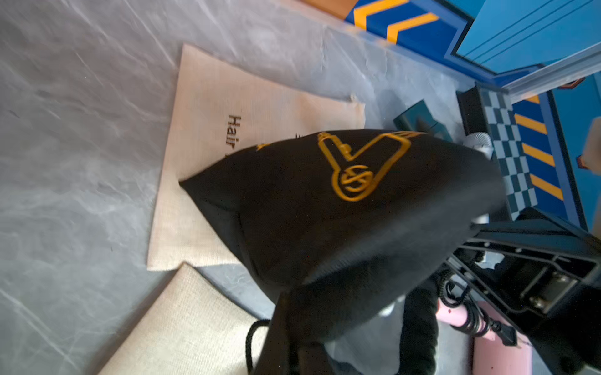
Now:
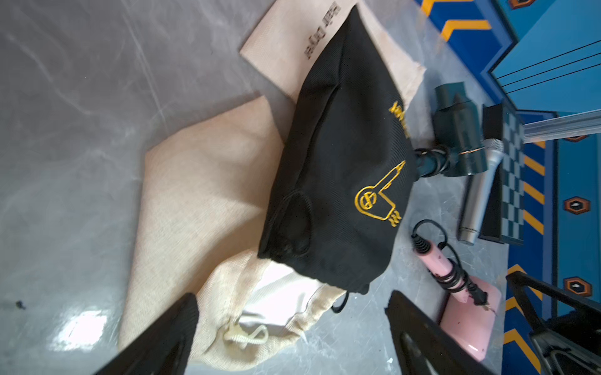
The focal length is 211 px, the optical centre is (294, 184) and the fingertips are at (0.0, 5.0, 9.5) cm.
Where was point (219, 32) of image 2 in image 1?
[114, 219]
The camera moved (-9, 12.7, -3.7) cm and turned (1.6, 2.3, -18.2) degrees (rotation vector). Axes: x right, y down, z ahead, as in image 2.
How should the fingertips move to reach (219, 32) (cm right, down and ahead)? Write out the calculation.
Match in image 1: (114, 219)
Lens distortion: small, but non-square pixels can throw off triangulation
Depth ≈ 21.4 cm
Right of the camera ≈ -7.6 cm
Down from the camera ≈ -14.5 cm
Offset = (right, down, depth) − fingertips = (-7.6, -14.5, 21.4) − (0.0, 5.0, 9.5) = (-7.6, -19.5, 11.9) cm
Would closing now pinch that exact spot? no
